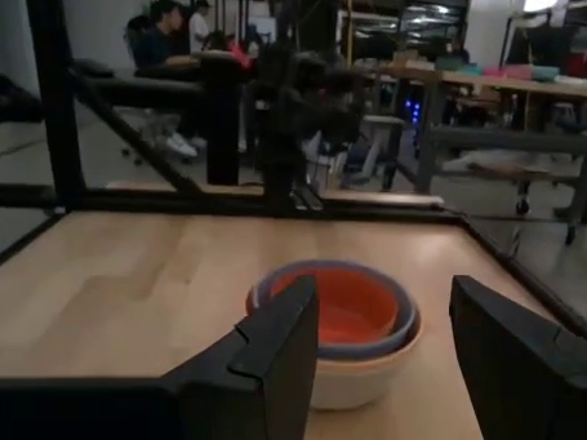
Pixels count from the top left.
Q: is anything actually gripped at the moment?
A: No, nothing looks gripped.
Q: Depth to the spot at (256, 293), please.
A: 38.9 cm
Q: The spot at (53, 199) is how far from the camera?
A: 77.6 cm
Q: Distance from camera: which is greater, the spot at (474, 192) or the spot at (13, 248)?
A: The spot at (474, 192)
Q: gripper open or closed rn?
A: It's open, with a clear gap between the two fingers.
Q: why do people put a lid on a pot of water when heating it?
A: So it boils faster
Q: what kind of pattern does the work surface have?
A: It has a light wood-grain look.
